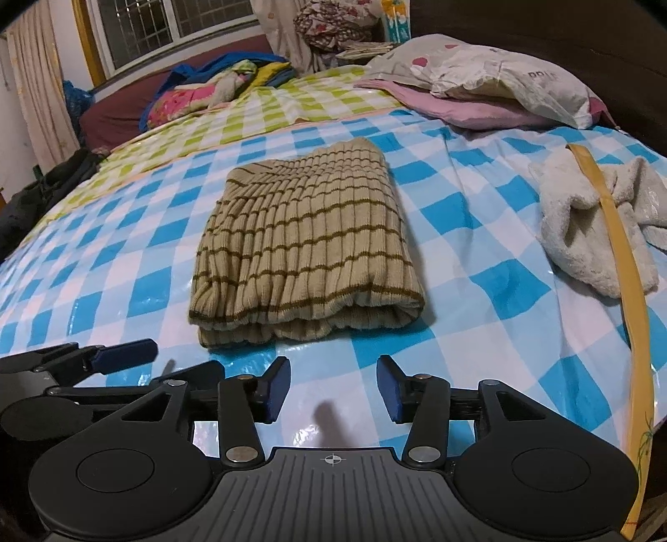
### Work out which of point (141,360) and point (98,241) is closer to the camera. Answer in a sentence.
Of point (98,241) and point (141,360), the one nearer the lens is point (141,360).

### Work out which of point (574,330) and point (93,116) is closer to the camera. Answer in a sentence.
Of point (93,116) and point (574,330), the one nearer the lens is point (574,330).

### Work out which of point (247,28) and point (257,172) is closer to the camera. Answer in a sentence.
Of point (257,172) and point (247,28), the one nearer the lens is point (257,172).

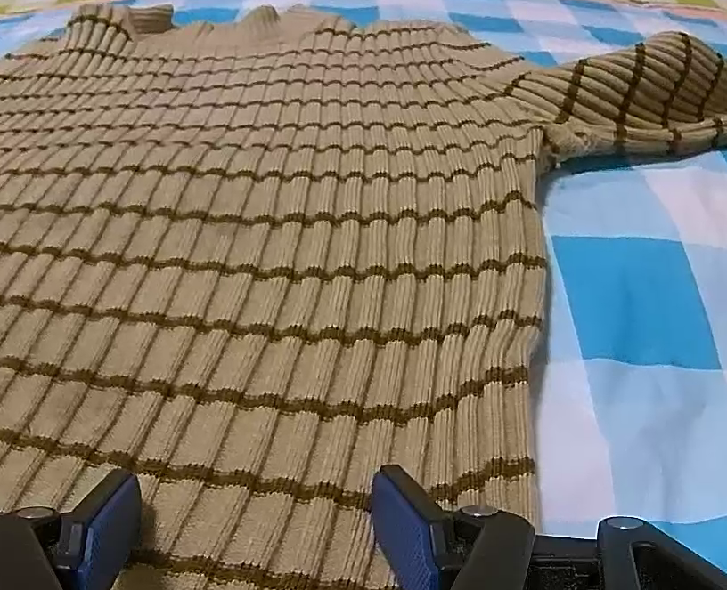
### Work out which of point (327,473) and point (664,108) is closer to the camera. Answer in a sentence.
Of point (664,108) and point (327,473), the one nearer the lens is point (327,473).

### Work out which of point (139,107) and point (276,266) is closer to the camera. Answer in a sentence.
Of point (276,266) and point (139,107), the one nearer the lens is point (276,266).

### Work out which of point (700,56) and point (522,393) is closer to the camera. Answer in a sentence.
Of point (522,393) and point (700,56), the one nearer the lens is point (522,393).

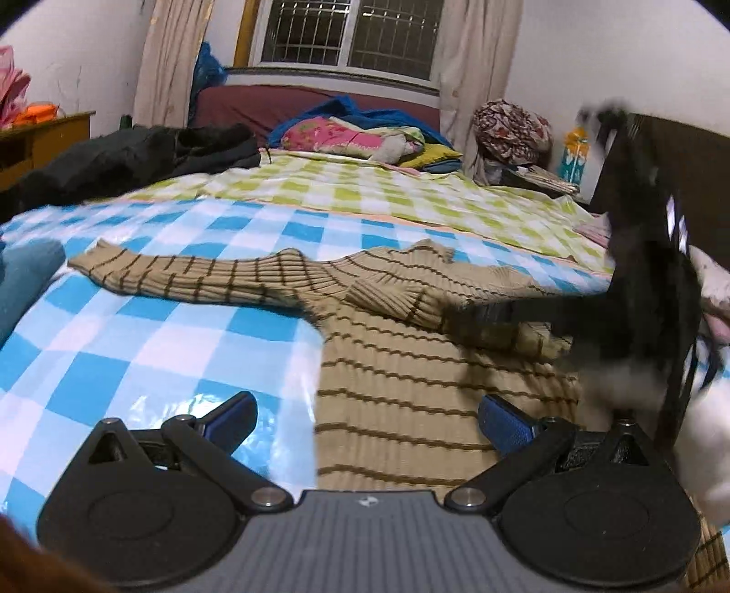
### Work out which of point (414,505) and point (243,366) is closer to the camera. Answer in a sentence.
Of point (243,366) and point (414,505), the one nearer the lens is point (414,505).

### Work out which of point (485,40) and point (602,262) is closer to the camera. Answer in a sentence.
Of point (602,262) and point (485,40), the one nearer the lens is point (602,262).

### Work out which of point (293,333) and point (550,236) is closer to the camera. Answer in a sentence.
Of point (550,236) and point (293,333), the one nearer the lens is point (293,333).

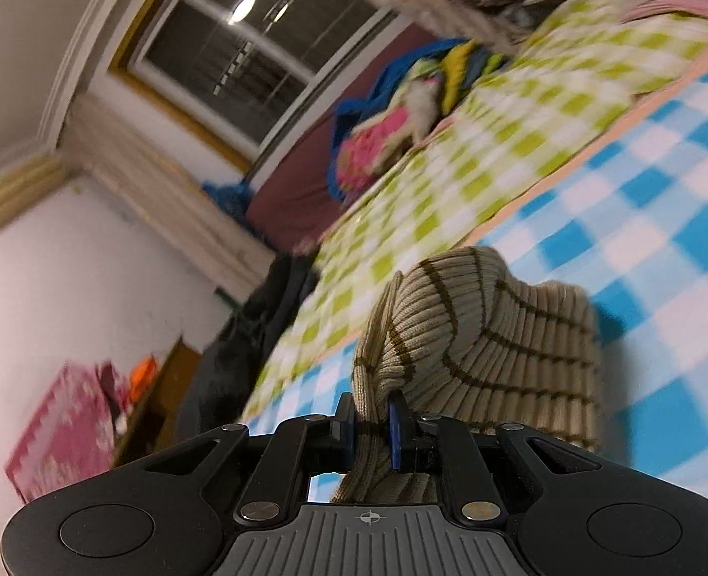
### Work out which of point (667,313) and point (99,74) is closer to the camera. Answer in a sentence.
Of point (99,74) and point (667,313), the one nearer the lens is point (667,313).

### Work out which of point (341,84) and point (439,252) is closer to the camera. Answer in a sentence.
Of point (439,252) and point (341,84), the one nearer the lens is point (439,252).

